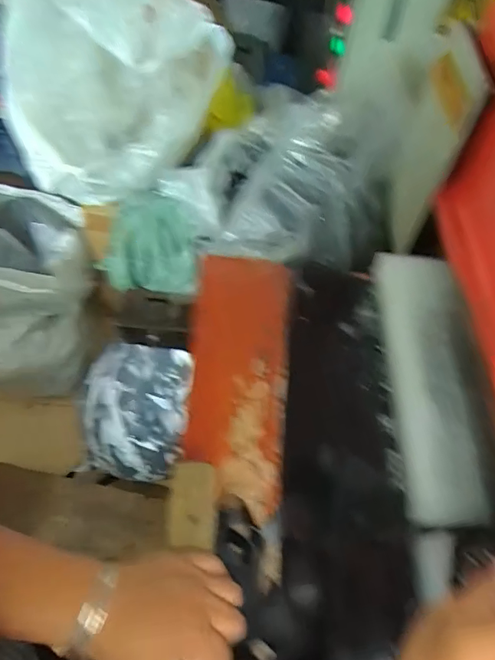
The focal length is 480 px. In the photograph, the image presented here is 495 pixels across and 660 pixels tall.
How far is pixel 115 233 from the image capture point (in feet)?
4.539

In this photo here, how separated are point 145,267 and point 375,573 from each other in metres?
1.113

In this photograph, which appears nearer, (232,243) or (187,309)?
(187,309)

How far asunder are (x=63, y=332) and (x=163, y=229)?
436 millimetres

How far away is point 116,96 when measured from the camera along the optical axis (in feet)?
3.377

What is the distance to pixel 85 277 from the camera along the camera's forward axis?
1438 mm

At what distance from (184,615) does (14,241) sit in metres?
1.275

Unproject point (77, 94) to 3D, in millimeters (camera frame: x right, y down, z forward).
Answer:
(-372, -514, 1082)

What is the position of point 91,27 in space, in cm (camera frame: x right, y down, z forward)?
(-29.5, -57.4, 94.1)

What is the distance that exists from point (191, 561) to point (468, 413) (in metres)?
0.346

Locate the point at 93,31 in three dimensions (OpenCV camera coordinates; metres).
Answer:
(-0.294, -0.573, 0.951)

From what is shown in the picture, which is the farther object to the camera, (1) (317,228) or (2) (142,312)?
(1) (317,228)

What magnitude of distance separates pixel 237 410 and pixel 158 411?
27.58 inches

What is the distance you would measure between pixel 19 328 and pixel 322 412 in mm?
1123

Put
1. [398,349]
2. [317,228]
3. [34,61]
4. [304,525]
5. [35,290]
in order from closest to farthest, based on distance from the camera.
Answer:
[304,525]
[398,349]
[317,228]
[34,61]
[35,290]

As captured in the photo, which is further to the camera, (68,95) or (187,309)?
(68,95)

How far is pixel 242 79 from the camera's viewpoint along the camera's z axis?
1306mm

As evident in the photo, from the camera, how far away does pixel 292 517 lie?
0.474 meters

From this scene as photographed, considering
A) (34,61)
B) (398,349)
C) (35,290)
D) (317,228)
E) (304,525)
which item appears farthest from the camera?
(35,290)

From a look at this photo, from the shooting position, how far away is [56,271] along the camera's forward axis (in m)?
1.407

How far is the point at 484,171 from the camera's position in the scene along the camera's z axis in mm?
561

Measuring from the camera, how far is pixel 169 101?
3.517 feet

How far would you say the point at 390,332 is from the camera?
637 mm
